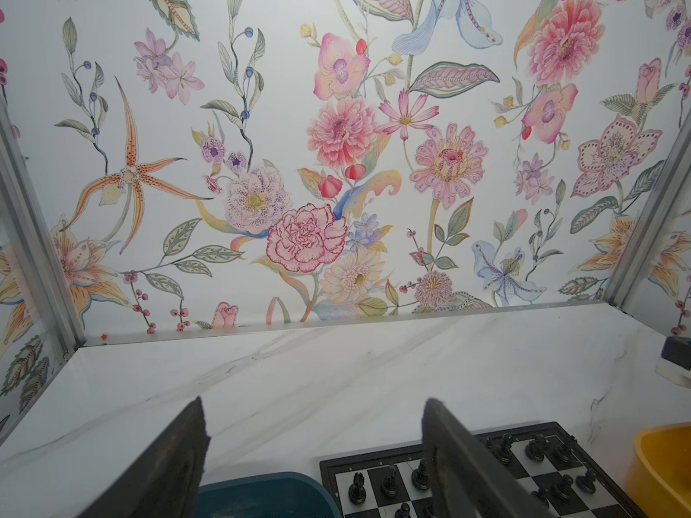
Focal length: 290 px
To be level with the teal oblong bin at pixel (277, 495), the gripper must still advance 9.0 cm.
In the wrist camera image, pointing straight at the teal oblong bin requires the gripper to move down.
The arm's lateral step to align the jaws with the teal oblong bin is 3.4 cm left.
